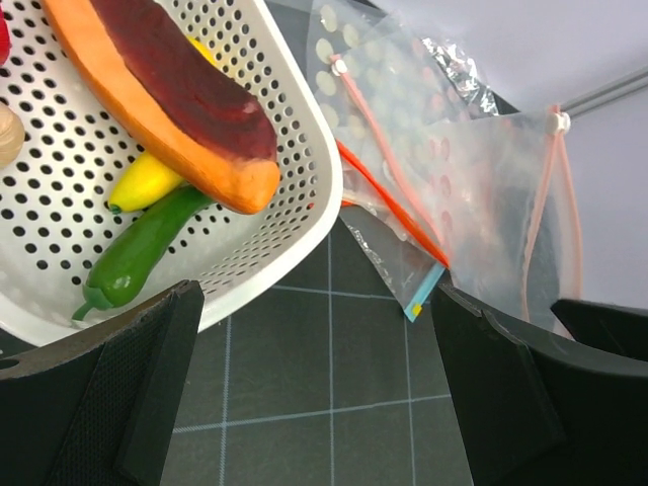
### How far must I translate sideways so my jaws align with the yellow banana at (147, 181), in metres?
0.114 m to the left

### To get my fingers lined up with the white perforated basket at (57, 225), which way and how far do I move sideways, in metres?
0.165 m to the left

### What is the depth value of the yellow banana at (147, 181), in metres?
0.263 m

### In this picture, how far from the camera is the white perforated basket, in metres?
0.248 m

